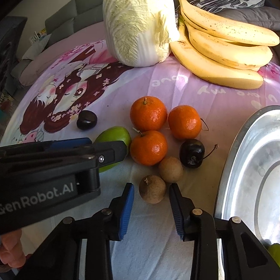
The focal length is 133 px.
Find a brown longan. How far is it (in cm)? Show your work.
Location: (152, 189)
Endpoints: (147, 202), (157, 175)
Span in the image = sqrt((157 - 147)**2 + (202 - 175)**2) = 29 px
Actual span ~ 2.6 cm
Depth = focal length * actual span / span in the image = 133 * 2.6 / 29 = 11.9 cm
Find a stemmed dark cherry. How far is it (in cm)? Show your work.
Location: (192, 153)
Endpoints: (194, 168), (200, 141)
Span in the image = sqrt((200 - 194)**2 + (168 - 141)**2) = 28 px
Actual span ~ 2.6 cm
Depth = focal length * actual span / span in the image = 133 * 2.6 / 28 = 12.3 cm
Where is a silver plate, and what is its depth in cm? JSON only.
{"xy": [234, 151], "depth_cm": 9.4}
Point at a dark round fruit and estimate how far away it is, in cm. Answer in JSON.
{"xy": [87, 120], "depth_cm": 15.6}
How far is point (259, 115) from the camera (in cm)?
9.9
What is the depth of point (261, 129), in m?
0.11
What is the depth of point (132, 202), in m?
0.11
